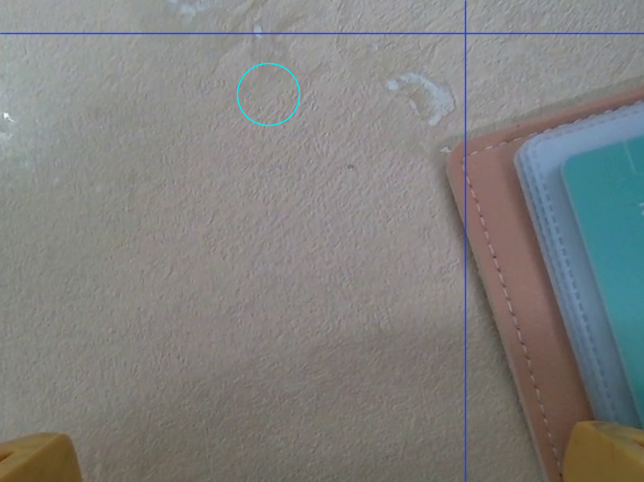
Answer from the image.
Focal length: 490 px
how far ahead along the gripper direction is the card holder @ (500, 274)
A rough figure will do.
Approximately 0.02 metres.
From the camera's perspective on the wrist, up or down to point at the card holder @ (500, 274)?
Up.
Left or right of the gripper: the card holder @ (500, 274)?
Right.
